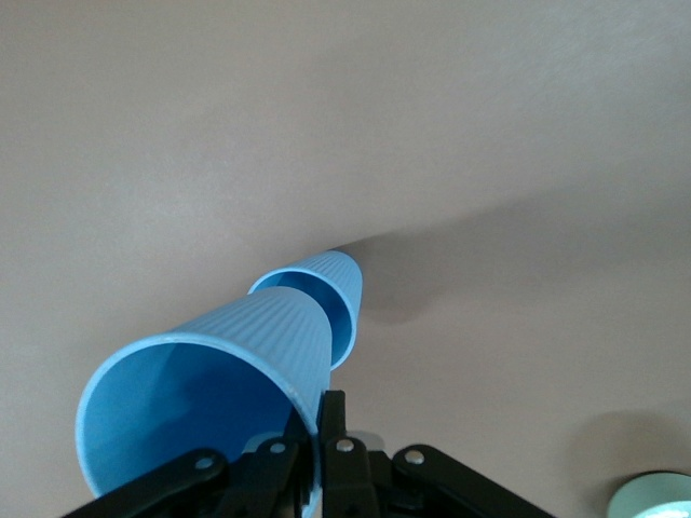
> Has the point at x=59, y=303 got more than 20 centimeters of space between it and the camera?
yes
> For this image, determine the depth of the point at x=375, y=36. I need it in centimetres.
about 33.6 centimeters
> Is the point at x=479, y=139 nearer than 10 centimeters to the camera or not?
no
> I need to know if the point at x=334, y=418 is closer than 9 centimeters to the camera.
no
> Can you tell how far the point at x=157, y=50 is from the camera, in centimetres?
about 37.4 centimeters
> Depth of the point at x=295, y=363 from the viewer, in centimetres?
about 13.5 centimeters
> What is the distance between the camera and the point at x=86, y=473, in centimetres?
about 13.6 centimeters
